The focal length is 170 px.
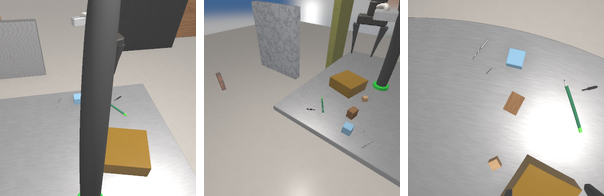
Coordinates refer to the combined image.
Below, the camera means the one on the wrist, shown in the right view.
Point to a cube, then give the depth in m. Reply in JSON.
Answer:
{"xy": [494, 163], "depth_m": 0.393}

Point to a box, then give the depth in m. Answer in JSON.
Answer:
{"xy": [540, 194], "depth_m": 0.347}

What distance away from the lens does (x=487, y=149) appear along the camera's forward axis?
1.375ft

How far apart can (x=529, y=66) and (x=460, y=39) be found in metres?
0.191

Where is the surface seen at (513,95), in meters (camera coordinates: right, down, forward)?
(0.015, -0.004, 0.374)

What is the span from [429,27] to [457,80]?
0.184 meters

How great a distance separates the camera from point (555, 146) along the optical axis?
0.411 m

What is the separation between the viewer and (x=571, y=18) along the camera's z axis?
1124 mm

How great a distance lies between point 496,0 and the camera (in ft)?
3.772

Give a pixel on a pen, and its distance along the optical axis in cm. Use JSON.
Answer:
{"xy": [573, 107], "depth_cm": 40.1}

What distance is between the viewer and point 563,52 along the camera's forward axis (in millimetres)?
412

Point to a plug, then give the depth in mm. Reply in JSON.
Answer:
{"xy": [590, 88], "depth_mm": 401}

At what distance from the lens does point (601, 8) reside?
43.80 inches

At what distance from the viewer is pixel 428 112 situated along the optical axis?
42.7cm

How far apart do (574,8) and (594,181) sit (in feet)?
3.945

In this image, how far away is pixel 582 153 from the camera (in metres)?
0.407

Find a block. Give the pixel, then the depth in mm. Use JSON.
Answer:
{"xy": [514, 103], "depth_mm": 374}

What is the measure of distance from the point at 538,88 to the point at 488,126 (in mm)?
153

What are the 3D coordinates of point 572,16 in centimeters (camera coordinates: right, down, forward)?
(47.9, -62.6, 112.4)
